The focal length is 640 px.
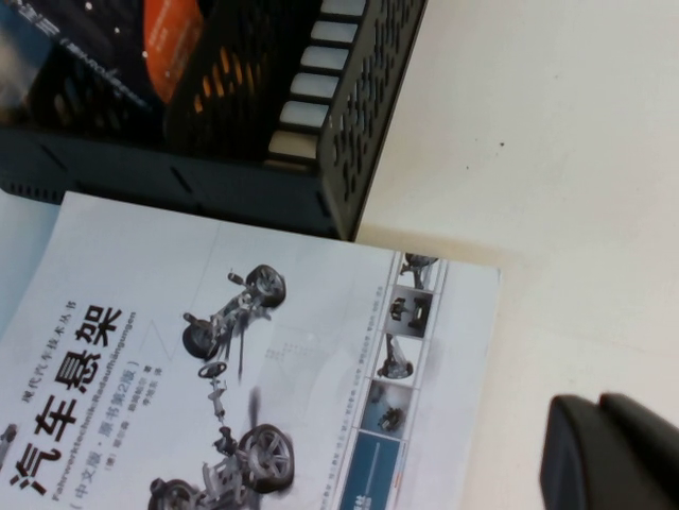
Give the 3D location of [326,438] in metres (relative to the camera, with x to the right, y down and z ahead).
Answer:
(-0.006, 0.084, 0.321)

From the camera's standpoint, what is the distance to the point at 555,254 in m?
0.371

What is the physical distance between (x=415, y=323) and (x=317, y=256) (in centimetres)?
6.8

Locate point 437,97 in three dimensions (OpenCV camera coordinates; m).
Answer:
(0.067, -0.114, 0.430)

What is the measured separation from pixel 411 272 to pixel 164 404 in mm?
149

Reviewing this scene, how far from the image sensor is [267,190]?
329mm

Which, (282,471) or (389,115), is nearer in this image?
(282,471)

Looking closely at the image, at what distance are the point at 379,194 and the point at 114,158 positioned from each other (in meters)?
0.159

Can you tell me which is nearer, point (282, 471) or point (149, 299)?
point (282, 471)

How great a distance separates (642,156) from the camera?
1.271 ft

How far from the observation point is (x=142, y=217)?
15.36 inches

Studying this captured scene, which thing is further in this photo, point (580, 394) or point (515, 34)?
point (515, 34)

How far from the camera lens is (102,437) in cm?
33.9

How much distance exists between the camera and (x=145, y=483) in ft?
1.067

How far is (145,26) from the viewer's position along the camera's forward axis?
14.66 inches

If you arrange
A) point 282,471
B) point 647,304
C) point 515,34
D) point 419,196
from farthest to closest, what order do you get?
point 515,34 > point 419,196 > point 647,304 > point 282,471

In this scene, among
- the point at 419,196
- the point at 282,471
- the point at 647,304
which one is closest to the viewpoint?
the point at 282,471

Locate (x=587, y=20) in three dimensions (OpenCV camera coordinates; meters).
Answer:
(0.167, -0.167, 0.436)

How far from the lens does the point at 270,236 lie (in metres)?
0.373

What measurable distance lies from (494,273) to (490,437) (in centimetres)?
8.5

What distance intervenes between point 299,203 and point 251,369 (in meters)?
0.092

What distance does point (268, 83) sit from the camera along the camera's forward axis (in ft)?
1.400

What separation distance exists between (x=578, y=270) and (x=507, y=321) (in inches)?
1.98
